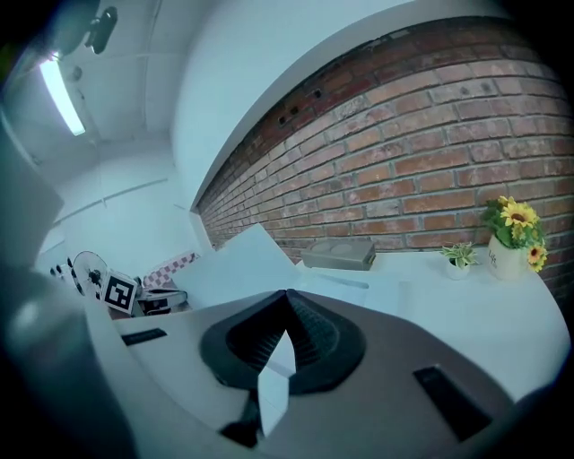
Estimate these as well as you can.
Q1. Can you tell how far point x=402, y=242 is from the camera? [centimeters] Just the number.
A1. 37.4

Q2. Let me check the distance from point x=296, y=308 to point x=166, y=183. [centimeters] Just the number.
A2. 289.1

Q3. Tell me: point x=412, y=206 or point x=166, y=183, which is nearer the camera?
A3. point x=412, y=206

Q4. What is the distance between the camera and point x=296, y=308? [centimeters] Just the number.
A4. 8.8

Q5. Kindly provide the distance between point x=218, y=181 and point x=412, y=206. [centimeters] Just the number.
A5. 135.3

